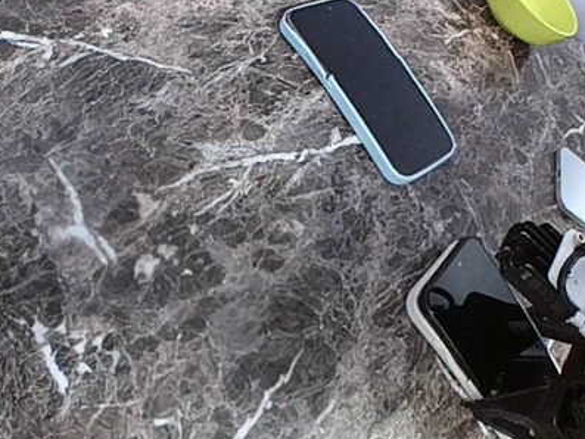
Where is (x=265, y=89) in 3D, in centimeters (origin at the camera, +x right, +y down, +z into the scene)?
(-1.6, -8.7, 33.2)

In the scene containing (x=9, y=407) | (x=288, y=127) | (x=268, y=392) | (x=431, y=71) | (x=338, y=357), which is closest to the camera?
(x=9, y=407)

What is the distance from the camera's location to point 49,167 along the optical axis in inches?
10.17

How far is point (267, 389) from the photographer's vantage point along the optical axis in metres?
0.265

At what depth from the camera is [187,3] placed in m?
0.334

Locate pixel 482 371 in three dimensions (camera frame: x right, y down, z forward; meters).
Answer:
(0.127, 0.097, 0.308)

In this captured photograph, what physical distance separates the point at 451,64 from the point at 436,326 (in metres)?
0.238

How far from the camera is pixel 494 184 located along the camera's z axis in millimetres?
389

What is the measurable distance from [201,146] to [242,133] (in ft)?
0.096

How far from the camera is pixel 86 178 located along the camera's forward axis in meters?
0.264

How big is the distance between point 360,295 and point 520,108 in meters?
0.270

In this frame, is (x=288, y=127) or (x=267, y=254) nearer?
(x=267, y=254)

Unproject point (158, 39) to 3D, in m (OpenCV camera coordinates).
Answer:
(-0.086, -0.122, 0.315)

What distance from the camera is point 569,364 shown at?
0.248 metres

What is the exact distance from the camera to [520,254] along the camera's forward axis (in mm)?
240

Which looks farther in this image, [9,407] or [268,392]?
[268,392]

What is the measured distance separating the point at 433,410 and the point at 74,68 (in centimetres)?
31.3

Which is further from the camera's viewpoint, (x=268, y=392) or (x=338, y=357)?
(x=338, y=357)

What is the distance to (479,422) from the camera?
312mm

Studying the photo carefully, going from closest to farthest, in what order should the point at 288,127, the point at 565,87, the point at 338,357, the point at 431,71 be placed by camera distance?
the point at 338,357
the point at 288,127
the point at 431,71
the point at 565,87

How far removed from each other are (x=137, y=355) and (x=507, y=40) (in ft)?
1.521

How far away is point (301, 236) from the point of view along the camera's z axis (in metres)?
0.304

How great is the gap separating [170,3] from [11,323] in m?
0.238
